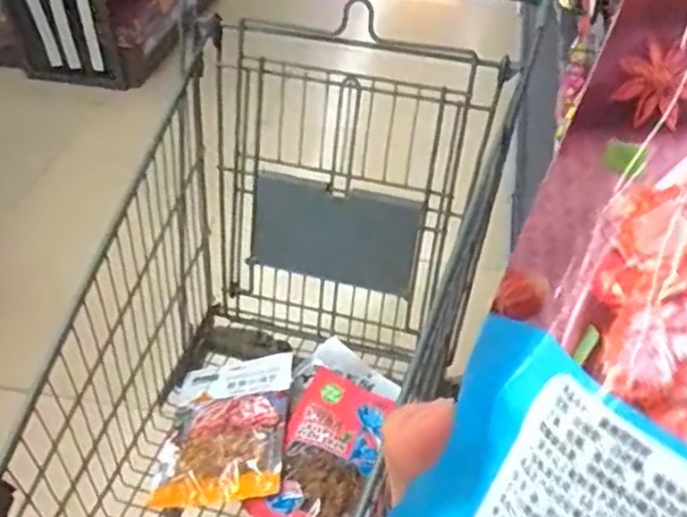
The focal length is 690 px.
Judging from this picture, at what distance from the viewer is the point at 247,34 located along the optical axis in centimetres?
96.7

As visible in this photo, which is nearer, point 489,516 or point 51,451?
point 489,516

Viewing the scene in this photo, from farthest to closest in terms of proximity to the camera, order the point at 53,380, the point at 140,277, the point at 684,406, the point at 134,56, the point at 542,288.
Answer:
the point at 134,56
the point at 140,277
the point at 53,380
the point at 542,288
the point at 684,406

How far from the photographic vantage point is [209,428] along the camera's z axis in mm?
1008

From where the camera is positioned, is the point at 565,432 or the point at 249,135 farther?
the point at 249,135

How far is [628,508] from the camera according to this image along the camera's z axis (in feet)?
0.44

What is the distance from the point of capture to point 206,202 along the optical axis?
114.2cm

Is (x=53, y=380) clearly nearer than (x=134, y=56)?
Yes

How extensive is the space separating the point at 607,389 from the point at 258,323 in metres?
1.11

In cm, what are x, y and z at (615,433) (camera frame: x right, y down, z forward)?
(5.5, 3.5, 13.6)

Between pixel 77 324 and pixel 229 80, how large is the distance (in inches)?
17.08

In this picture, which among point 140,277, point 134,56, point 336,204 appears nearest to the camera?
point 140,277

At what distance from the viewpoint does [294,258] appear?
1.13 m

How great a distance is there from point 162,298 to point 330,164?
0.32 m

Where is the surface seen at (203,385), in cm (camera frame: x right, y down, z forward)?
(-22.1, 20.1, 109.1)

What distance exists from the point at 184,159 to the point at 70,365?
1.189ft

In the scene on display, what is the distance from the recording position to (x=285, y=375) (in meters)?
1.07

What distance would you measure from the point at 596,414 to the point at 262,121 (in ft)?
3.18

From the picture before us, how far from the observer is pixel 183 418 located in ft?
3.42

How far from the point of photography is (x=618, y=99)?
137mm

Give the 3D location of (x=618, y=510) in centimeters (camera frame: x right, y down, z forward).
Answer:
(5.6, 5.1, 13.6)

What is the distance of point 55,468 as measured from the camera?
0.79 metres

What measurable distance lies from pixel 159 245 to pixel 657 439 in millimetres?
918
